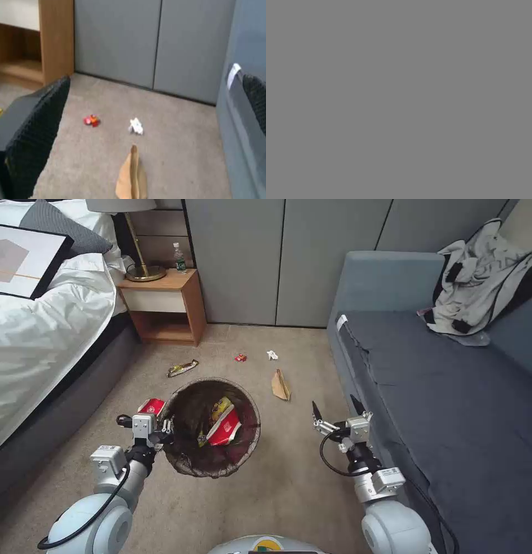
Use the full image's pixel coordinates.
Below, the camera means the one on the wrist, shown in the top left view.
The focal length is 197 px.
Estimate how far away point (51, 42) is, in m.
1.07
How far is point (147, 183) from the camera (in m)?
0.67
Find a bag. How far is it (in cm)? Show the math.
Position in the image: (132, 181)
Edges: (118, 176), (146, 176)
Span in the image = 146 - 118 = 28 px
Physical span ≈ 9.6 cm
Distance = focal length · physical span / span in the image = 197 · 9.6 / 28 = 67.5 cm
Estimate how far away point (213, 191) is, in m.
0.68
